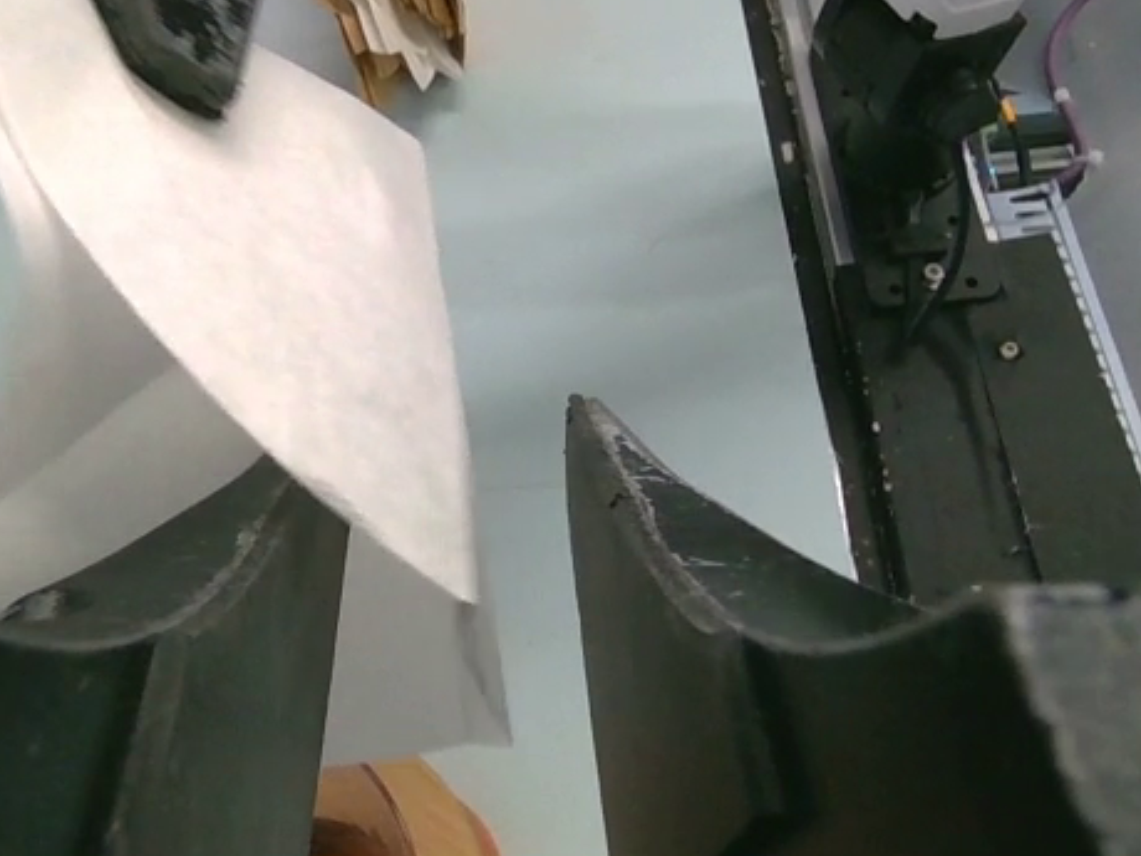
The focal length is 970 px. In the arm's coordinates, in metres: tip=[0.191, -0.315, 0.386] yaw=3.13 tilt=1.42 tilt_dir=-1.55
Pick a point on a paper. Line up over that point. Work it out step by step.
Paper: at (239, 298)
Going straight down, the gripper lands at: (458, 420)
Offset right in the picture ≈ -0.013 m
Offset up in the picture ≈ -0.006 m, after correcting for the viewing angle (in raw pixels, the point is above the landing spot)
Picture right, in the arm's axes = (cos(yaw), sin(yaw)) = (cos(3.13), sin(3.13)) = (-1.000, 0.012)
Picture up, in the arm's axes = (-sin(yaw), cos(yaw)) = (-0.012, -1.000)
Move = offset right * picture right + offset up * picture up = -0.013 * (-1.000, 0.012) + (-0.006) * (-0.012, -1.000) = (0.013, 0.006) m
Target = tip + move = (0.191, -0.315) + (0.013, 0.006) = (0.204, -0.309) m
Distance to move = sqrt(0.013^2 + 0.006^2) = 0.014 m
Lined up already (within 0.02 m)? 0.014 < 0.02, so yes
